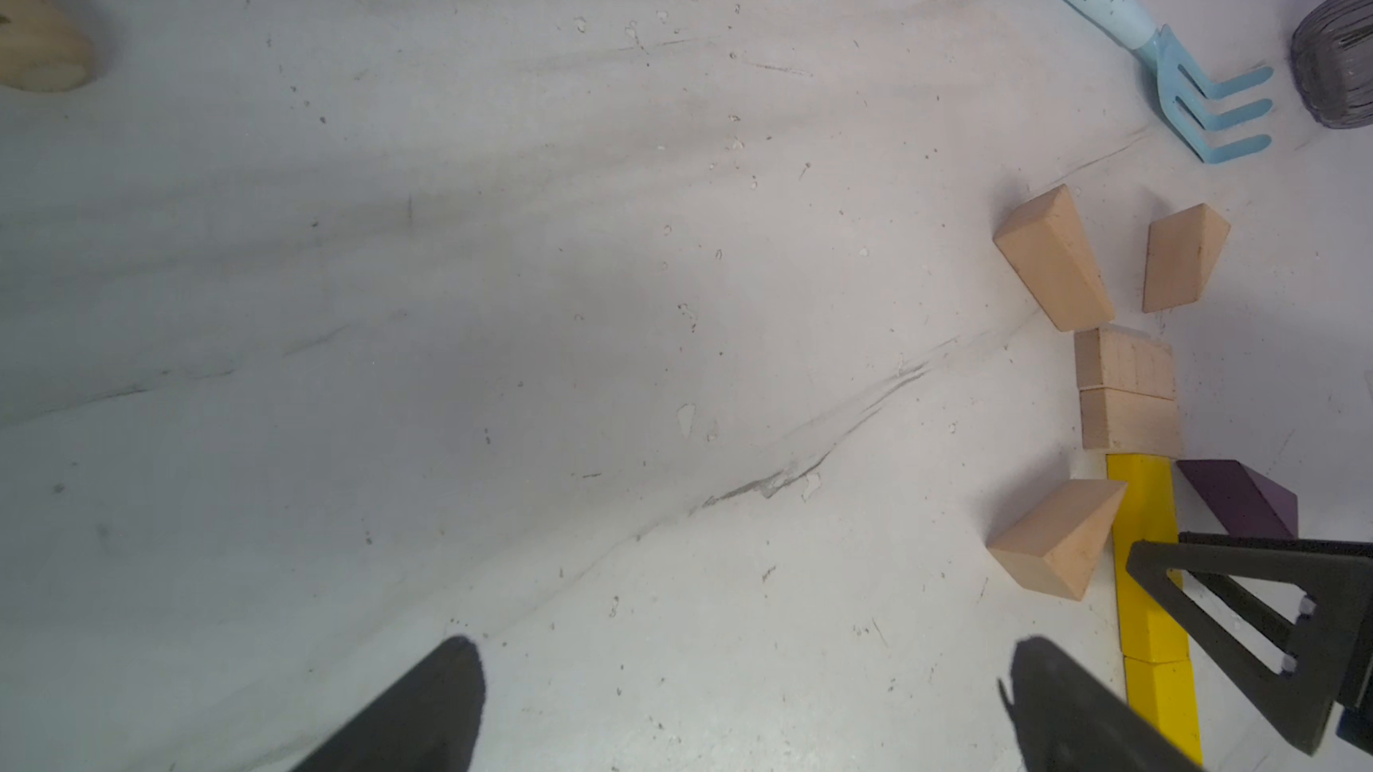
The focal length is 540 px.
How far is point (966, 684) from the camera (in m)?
0.226
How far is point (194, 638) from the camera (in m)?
0.135
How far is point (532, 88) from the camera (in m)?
0.191
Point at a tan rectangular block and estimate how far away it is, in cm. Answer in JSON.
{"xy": [1128, 422], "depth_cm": 27.3}
